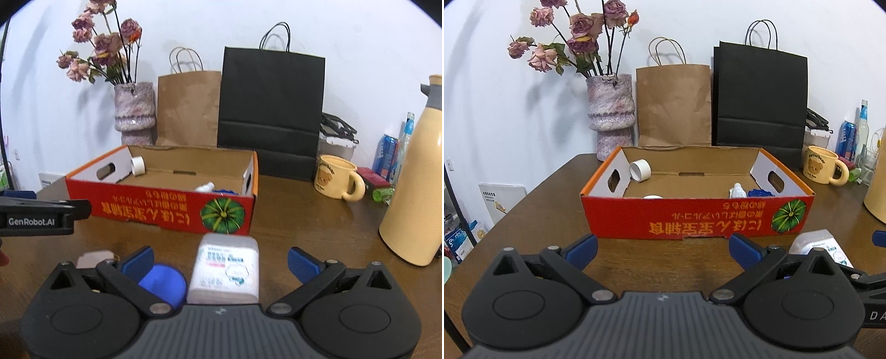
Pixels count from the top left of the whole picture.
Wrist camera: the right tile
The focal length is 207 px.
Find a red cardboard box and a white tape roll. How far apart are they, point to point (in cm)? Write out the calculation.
Red cardboard box: at (693, 218), depth ≈ 25.7 cm
White tape roll: at (640, 170), depth ≈ 41.7 cm
Gap in the image plane ≈ 11.0 cm
Depth gap = 41.7 − 25.7 = 16.0 cm
Total distance = √(gap in the image plane² + depth gap²) = √(11.0² + 16.0²) = 19.4 cm
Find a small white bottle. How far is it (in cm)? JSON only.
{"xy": [737, 191], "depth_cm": 34.3}
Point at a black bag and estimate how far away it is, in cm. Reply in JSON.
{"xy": [760, 96], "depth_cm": 44.2}
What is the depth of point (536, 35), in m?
0.488
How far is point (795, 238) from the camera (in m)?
0.264
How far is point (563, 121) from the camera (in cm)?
63.8
